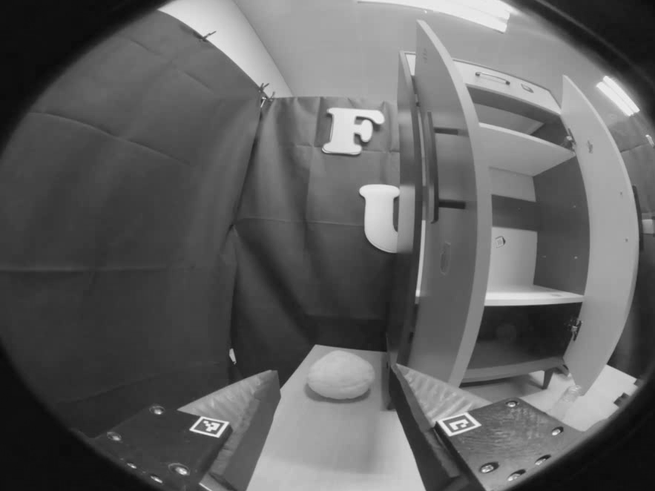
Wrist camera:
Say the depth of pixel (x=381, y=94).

2511 millimeters

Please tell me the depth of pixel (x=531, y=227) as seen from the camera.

625 millimeters

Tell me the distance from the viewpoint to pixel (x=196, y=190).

756 millimeters

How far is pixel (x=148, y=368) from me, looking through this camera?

485 millimeters

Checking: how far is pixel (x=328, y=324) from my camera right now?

949 millimeters

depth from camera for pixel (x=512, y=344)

523 millimeters

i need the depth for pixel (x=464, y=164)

207 millimeters

